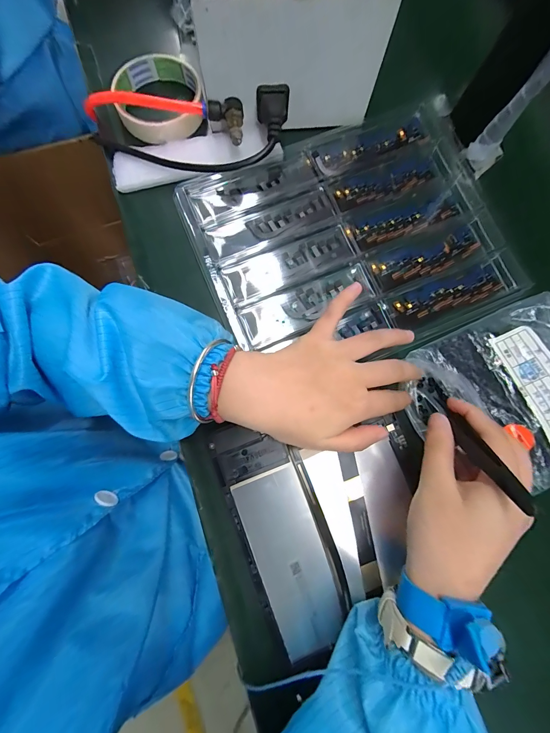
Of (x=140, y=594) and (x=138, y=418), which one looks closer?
(x=138, y=418)

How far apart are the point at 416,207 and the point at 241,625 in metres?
0.401

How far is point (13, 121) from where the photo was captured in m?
0.508

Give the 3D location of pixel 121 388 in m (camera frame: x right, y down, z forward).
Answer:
(-0.104, 0.015, 0.212)

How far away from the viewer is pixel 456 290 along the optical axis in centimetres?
29.2

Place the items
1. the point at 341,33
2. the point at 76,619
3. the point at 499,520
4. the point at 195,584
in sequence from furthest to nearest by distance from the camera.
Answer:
1. the point at 195,584
2. the point at 341,33
3. the point at 76,619
4. the point at 499,520

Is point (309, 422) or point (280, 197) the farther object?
point (280, 197)

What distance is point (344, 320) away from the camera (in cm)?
28.1

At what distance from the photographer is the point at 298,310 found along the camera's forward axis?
27.8cm

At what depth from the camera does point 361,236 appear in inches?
11.59

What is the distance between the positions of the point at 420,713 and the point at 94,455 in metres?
0.282

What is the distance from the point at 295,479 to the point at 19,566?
0.606 feet

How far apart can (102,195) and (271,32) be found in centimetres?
47.3

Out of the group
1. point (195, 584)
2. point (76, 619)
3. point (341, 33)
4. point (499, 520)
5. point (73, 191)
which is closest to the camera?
point (499, 520)

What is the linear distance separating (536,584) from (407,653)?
64.3 centimetres

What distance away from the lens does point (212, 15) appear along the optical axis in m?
0.224

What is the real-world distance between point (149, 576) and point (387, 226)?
0.383 metres

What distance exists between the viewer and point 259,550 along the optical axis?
235mm

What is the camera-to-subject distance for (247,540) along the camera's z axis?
236mm

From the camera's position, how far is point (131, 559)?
0.264 metres

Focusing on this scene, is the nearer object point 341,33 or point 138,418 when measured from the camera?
point 138,418

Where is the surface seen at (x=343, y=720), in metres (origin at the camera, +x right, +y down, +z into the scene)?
(0.038, 0.198, 0.174)

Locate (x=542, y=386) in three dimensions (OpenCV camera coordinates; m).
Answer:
(0.223, 0.017, 0.260)
